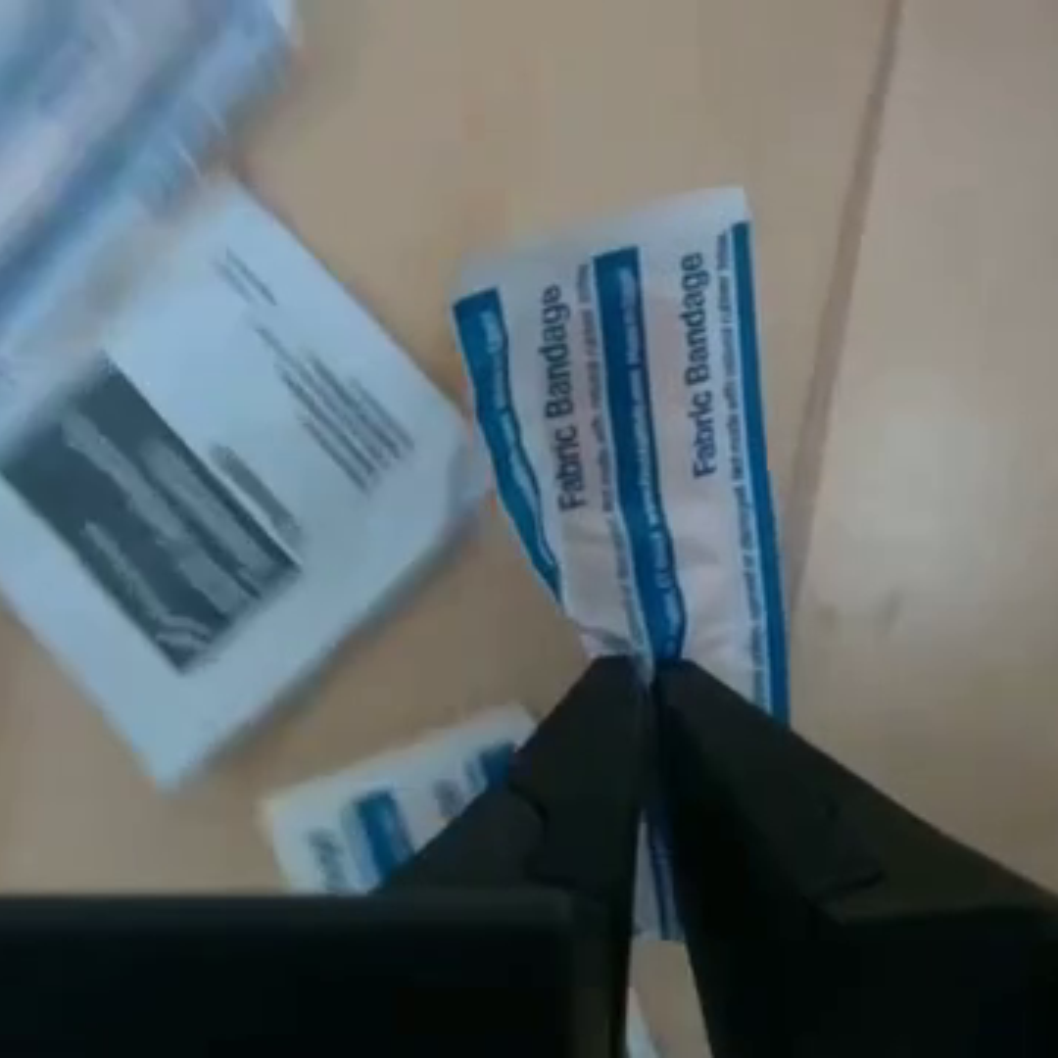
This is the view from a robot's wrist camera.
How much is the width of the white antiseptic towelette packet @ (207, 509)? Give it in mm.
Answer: I'd estimate 57 mm.
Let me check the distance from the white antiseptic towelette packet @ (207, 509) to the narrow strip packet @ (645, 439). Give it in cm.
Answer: approx 5.5 cm
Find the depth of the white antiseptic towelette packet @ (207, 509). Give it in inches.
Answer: About 4.6 in.
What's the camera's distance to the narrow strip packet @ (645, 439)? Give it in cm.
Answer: It's 10.0 cm away.
